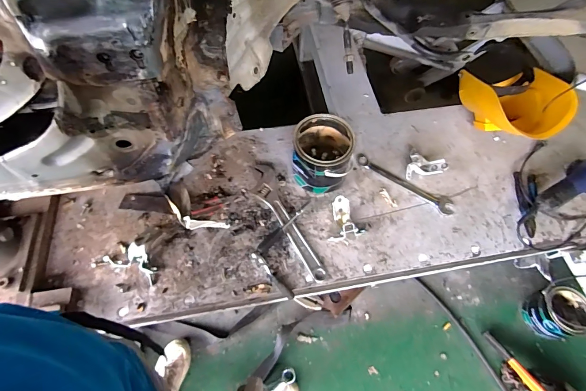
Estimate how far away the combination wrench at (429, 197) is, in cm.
96.4
